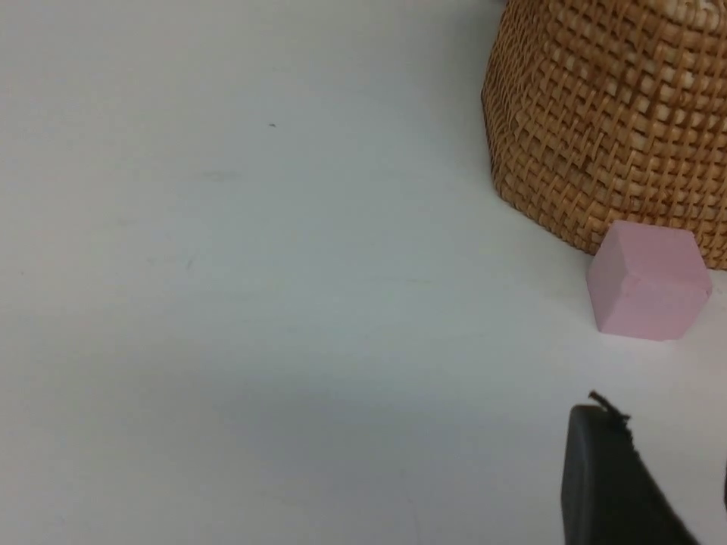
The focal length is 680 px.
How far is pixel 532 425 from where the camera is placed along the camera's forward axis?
0.245m

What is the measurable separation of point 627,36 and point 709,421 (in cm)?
15.0

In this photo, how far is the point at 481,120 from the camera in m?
0.384

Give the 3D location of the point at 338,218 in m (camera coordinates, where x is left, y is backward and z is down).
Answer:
(0.011, -0.309, -0.024)

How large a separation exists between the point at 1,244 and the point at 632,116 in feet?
0.813

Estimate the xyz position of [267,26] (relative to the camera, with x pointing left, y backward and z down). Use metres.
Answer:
(0.057, -0.421, -0.148)

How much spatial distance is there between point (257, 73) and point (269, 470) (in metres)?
0.240

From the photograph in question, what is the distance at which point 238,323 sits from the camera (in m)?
0.261

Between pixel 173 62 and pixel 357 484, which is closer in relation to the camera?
pixel 357 484

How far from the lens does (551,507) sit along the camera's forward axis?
22.4 centimetres

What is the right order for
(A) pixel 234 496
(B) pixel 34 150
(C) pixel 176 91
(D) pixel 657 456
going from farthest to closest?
(C) pixel 176 91, (B) pixel 34 150, (D) pixel 657 456, (A) pixel 234 496

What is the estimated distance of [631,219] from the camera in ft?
0.953

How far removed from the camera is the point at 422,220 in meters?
0.317

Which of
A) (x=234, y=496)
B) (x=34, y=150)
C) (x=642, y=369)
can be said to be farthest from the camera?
(x=34, y=150)

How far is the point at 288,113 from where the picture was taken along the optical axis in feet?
1.186

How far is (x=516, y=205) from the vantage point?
1.080ft

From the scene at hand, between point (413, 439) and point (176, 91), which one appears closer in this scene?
point (413, 439)

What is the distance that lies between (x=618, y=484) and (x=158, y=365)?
190mm

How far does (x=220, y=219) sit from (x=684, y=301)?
0.194m

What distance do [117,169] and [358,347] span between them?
139 mm

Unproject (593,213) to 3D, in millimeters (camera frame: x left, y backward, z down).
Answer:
(-101, -297, -26)

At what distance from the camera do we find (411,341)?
0.266m

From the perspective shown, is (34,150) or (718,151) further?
(34,150)
